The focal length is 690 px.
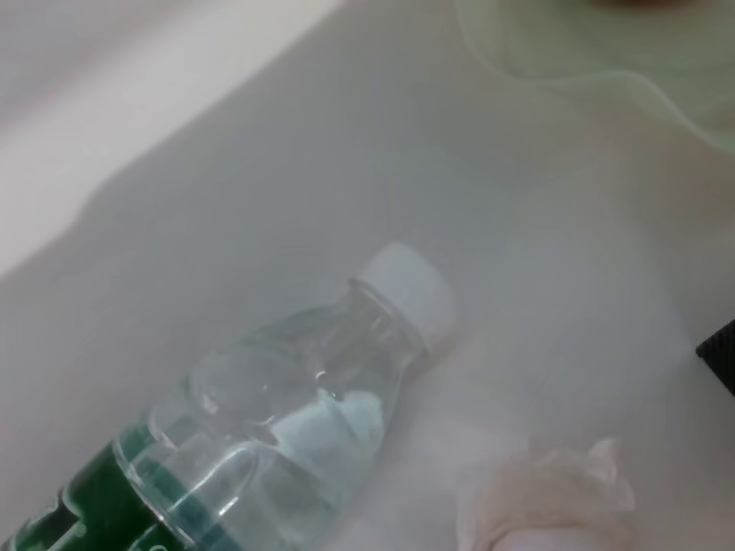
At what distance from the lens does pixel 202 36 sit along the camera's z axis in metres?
0.285

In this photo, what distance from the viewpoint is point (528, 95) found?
0.861ft

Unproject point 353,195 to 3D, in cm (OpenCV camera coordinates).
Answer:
(-0.8, -3.0, 25.4)

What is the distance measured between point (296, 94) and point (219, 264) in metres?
0.075

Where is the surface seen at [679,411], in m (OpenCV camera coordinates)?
(0.095, 0.042, 0.219)

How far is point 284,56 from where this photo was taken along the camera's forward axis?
0.279 m

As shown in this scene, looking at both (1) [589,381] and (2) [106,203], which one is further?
(2) [106,203]

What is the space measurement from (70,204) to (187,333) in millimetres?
71

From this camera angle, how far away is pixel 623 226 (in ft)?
0.792

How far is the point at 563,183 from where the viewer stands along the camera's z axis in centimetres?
24.9

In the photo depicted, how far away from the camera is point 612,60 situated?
0.263m

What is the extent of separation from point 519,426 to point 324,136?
0.128m

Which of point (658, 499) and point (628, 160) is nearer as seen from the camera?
point (658, 499)

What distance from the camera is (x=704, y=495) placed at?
0.210 m

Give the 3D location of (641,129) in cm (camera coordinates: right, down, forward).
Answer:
(9.6, -5.4, 25.4)

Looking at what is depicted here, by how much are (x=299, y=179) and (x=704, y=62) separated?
156 mm

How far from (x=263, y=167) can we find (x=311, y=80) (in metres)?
0.041

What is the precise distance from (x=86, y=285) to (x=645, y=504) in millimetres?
200

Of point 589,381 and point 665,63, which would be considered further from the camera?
point 665,63

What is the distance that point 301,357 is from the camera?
227 mm

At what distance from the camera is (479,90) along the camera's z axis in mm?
265
